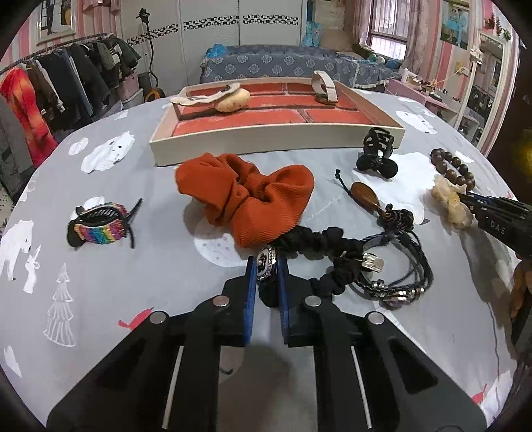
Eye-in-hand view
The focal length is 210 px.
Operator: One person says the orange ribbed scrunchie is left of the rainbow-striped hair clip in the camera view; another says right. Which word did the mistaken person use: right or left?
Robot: Left
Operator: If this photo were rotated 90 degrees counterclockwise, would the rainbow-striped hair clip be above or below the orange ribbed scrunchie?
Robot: Below
